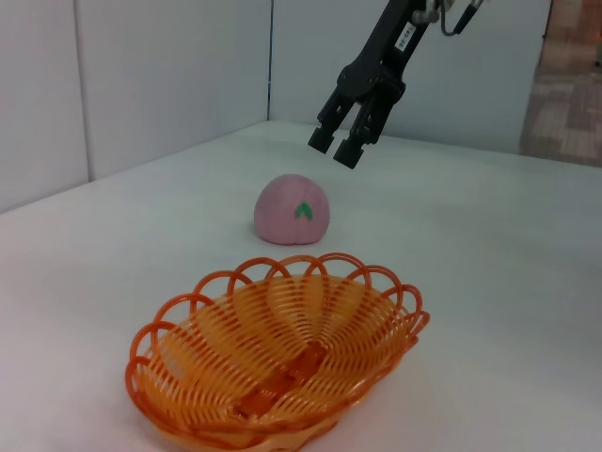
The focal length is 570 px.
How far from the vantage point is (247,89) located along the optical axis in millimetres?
819

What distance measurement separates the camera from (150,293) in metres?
0.39

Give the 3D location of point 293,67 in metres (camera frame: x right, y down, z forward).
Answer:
(-0.001, -0.240, 0.853)

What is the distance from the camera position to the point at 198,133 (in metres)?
0.73

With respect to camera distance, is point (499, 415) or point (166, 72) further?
point (166, 72)

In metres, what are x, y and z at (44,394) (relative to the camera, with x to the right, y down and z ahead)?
(-0.127, 0.084, 0.295)

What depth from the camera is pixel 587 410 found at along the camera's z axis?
11.97 inches

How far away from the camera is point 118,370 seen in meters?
0.32

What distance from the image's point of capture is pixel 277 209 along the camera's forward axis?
18.12 inches

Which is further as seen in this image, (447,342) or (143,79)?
(143,79)

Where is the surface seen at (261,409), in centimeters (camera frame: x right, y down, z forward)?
(-1.6, 8.8, 28.3)

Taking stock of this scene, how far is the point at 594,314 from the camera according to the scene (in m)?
0.40

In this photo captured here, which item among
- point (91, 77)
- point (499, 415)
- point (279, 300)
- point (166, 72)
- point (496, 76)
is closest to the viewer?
point (499, 415)

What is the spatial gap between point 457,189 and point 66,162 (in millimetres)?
409

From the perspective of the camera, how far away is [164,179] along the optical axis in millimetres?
614

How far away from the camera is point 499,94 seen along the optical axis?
77.1 centimetres

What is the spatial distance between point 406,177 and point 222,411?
0.45m

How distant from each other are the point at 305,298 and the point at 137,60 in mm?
378

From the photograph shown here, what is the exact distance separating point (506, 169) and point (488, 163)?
0.03 metres

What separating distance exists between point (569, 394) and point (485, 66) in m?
0.55

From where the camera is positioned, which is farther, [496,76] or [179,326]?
[496,76]

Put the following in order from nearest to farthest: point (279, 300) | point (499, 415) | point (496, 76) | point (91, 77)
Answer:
point (499, 415), point (279, 300), point (91, 77), point (496, 76)

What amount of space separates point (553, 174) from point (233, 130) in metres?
0.42
